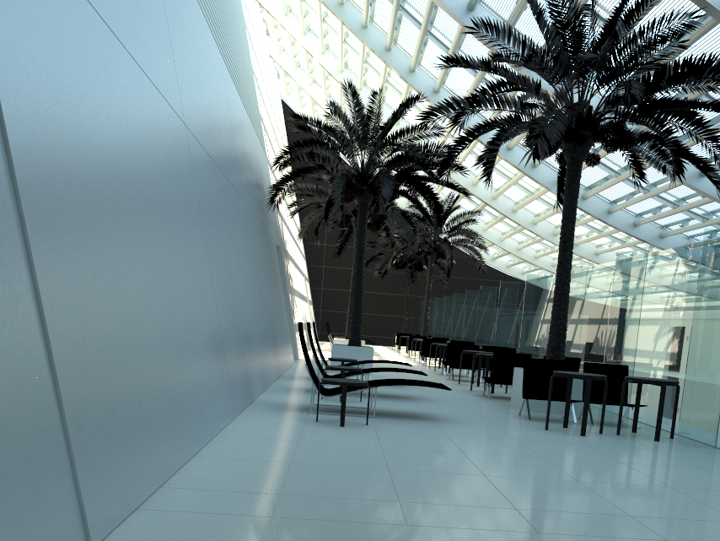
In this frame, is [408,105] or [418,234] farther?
[418,234]

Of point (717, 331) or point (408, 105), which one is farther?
point (408, 105)

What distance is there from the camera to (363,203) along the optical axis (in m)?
18.1

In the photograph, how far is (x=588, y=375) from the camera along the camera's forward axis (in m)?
9.11

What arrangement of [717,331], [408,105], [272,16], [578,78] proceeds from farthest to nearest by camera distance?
1. [272,16]
2. [408,105]
3. [578,78]
4. [717,331]

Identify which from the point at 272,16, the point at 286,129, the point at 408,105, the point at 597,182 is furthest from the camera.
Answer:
the point at 286,129

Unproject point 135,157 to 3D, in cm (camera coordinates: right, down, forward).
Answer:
(-171, -83, 597)

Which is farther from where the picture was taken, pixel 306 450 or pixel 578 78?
pixel 578 78

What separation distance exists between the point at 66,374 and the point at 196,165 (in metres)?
5.61

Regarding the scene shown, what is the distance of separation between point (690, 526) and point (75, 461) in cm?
392

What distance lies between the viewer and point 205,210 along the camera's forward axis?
353 inches

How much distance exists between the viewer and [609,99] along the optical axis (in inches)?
516

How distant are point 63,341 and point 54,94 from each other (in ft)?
4.82

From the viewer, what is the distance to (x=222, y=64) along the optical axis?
13.9 metres

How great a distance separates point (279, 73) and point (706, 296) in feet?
118

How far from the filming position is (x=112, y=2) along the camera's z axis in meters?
6.23

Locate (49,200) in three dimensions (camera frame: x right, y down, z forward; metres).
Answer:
(-1.57, -0.34, 3.91)

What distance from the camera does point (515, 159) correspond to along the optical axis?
2427 cm

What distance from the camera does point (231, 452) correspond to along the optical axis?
6.23m

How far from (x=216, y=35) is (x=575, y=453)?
31.9 ft

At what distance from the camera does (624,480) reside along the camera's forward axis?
6.21 metres

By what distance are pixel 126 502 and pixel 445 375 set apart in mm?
15914

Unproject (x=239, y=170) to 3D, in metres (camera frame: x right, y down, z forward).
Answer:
(-2.12, -1.70, 13.66)
